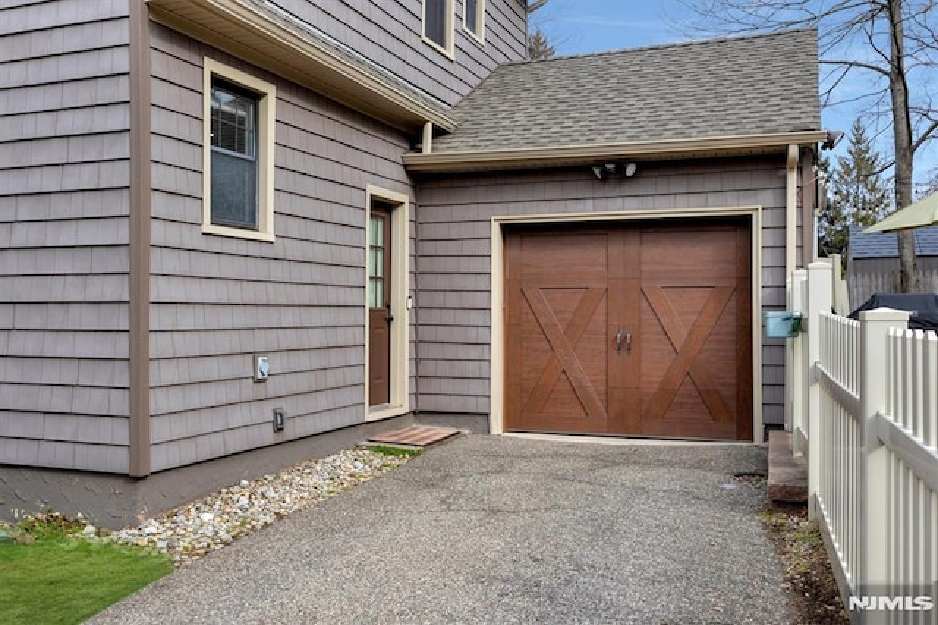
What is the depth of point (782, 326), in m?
5.336
